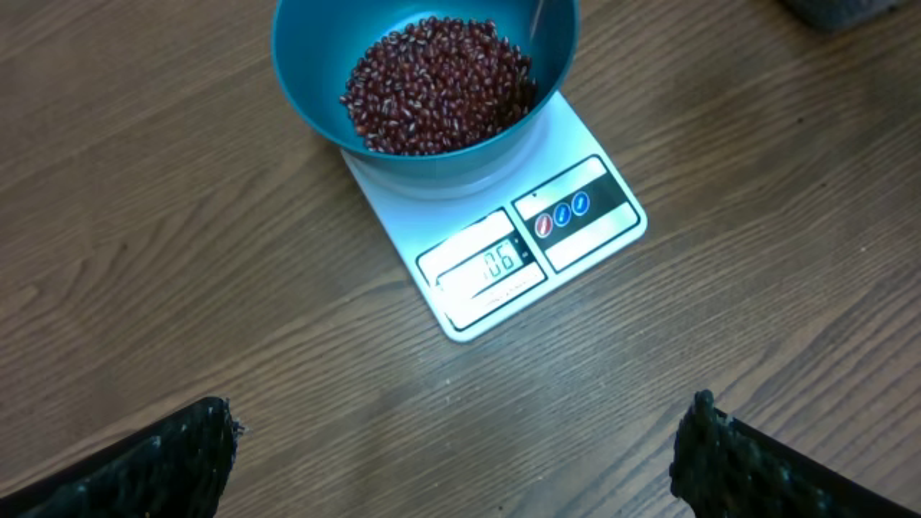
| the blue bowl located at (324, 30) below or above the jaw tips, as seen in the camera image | above |
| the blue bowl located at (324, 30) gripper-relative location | left: 87 mm, then up: 73 mm, then forward: 255 mm |
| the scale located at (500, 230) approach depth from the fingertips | 214 mm |
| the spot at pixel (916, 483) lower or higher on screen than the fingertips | lower |
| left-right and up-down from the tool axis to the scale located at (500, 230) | right: 25 mm, then down: 45 mm |
